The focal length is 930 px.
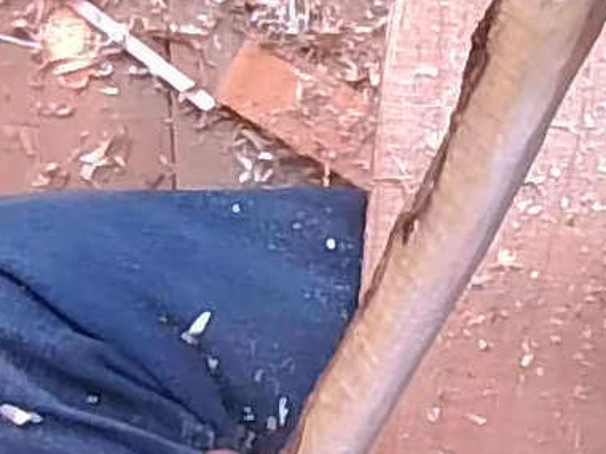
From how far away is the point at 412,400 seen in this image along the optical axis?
35.6cm

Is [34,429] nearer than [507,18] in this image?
No

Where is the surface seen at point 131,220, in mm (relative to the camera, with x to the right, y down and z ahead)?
(-66, -3, 368)

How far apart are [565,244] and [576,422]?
0.218 feet

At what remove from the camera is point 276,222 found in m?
0.400

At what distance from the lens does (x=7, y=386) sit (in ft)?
1.071

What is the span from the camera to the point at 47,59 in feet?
1.898

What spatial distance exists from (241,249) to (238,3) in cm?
22.0

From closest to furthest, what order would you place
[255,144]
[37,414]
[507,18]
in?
[507,18] < [37,414] < [255,144]

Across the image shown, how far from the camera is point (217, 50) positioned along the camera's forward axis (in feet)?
1.832

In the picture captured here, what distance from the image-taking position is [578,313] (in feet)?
1.169

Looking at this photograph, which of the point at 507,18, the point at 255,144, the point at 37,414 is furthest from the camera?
the point at 255,144

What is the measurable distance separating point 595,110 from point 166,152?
0.950 feet

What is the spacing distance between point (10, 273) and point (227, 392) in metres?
0.088

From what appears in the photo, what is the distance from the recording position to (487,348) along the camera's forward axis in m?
0.356

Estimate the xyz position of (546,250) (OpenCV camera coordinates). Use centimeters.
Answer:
(9.4, 0.9, 36.0)

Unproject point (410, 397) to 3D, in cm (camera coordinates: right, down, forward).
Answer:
(4.1, 6.3, 35.6)

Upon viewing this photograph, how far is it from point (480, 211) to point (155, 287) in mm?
162

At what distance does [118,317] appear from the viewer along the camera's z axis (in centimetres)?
33.7

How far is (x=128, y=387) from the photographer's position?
13.12 inches

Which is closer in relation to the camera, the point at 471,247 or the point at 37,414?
the point at 471,247

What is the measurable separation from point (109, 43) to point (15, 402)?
0.298 meters

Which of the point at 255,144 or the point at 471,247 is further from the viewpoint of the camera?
the point at 255,144
